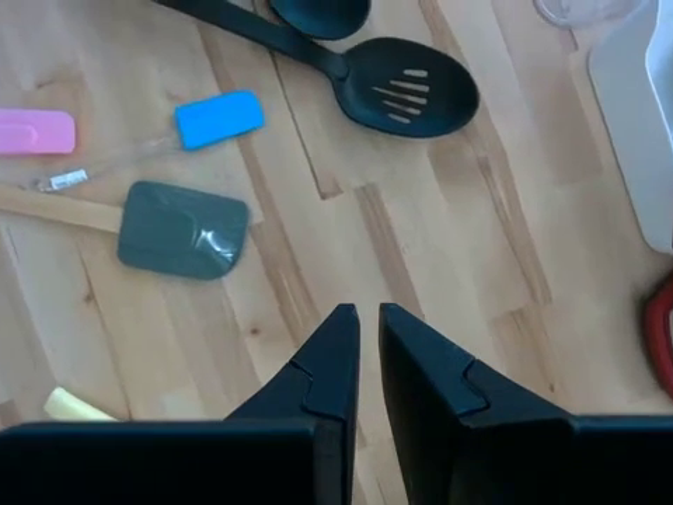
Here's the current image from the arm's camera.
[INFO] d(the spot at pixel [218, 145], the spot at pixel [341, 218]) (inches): 4
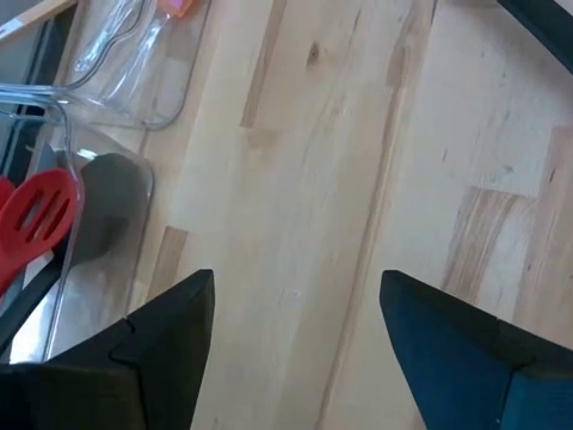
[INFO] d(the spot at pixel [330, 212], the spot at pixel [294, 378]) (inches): 5
